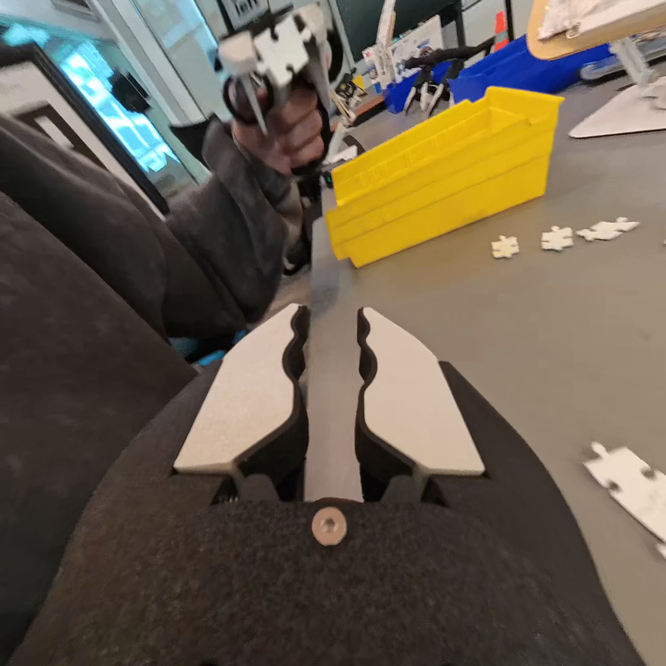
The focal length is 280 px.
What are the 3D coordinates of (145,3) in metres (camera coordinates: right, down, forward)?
(-2.372, -4.163, 3.536)

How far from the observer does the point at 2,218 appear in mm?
204

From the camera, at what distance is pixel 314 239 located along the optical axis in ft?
2.04

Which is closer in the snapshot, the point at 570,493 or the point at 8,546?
the point at 8,546

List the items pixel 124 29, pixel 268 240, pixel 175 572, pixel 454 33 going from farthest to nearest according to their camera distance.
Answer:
pixel 124 29
pixel 454 33
pixel 268 240
pixel 175 572

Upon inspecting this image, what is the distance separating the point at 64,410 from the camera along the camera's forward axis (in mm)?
182

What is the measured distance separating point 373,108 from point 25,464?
82.91 inches

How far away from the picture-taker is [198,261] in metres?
0.37

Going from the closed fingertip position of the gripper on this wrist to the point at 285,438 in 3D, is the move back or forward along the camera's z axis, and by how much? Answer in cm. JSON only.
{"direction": "back", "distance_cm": 7.4}

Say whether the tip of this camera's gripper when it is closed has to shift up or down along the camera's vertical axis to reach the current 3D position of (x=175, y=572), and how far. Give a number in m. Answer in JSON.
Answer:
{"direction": "down", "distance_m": 0.048}

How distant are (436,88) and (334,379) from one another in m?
1.29

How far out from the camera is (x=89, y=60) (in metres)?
3.61

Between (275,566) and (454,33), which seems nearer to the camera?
(275,566)

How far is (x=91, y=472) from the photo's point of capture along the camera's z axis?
174 millimetres

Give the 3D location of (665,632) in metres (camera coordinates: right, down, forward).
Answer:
(0.141, 0.127, 0.119)

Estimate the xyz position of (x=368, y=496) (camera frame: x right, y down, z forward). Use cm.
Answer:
(2.6, 12.1, 20.8)

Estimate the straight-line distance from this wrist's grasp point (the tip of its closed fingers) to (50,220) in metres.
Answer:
0.28

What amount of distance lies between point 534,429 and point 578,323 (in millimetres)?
104

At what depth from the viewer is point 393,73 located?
1272 millimetres

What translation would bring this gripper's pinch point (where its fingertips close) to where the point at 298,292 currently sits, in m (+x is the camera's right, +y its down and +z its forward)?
(-0.237, -0.269, 1.803)

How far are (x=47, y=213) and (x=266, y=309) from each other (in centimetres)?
25.0

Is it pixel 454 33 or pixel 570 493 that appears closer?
pixel 570 493

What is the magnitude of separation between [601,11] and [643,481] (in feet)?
1.59

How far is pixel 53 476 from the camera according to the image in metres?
0.16

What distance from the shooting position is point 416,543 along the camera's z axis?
0.155 feet

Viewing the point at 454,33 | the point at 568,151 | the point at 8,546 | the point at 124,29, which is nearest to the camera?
the point at 8,546

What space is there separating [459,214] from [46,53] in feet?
2.27
